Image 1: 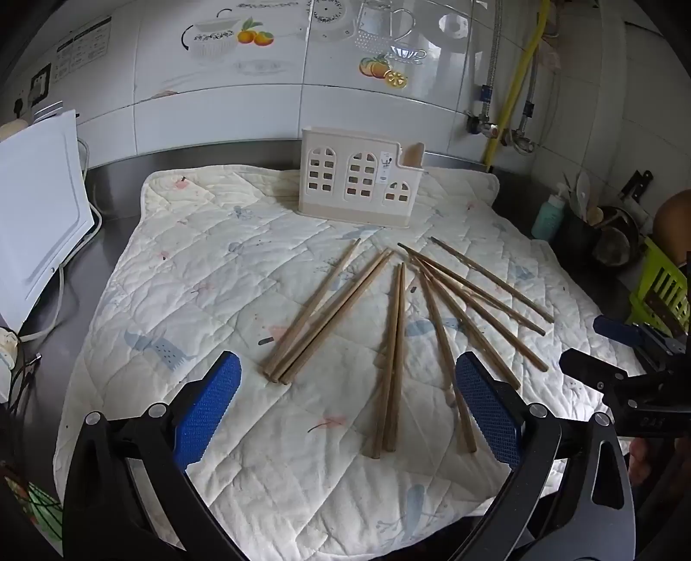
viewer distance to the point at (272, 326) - 239mm.
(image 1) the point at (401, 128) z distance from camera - 473mm.
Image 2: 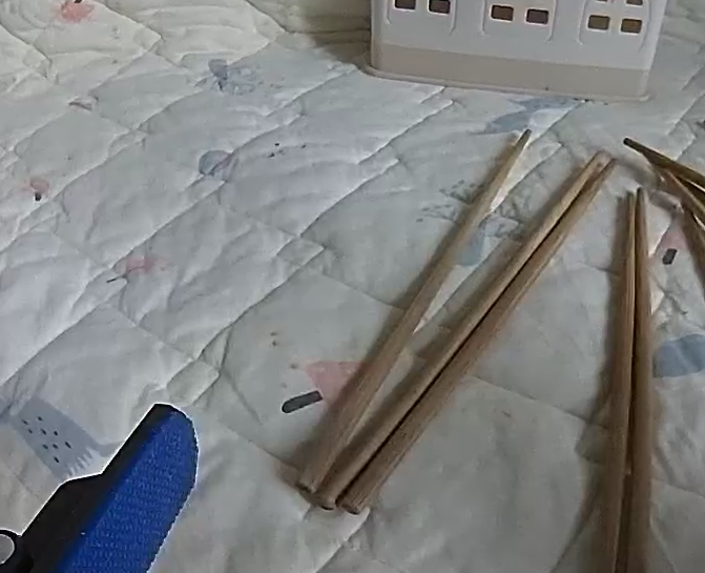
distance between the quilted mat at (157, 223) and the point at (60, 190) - 75mm.
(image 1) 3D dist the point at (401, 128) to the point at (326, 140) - 214mm.
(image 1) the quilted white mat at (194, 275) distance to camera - 279mm.
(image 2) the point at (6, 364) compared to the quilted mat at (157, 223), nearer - The point at (6, 364).
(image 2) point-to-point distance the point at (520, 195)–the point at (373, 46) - 164mm.
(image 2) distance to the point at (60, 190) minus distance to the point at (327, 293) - 64mm.
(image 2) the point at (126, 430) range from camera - 219mm.
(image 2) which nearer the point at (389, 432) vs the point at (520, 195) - The point at (389, 432).
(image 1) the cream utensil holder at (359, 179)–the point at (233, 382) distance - 353mm.
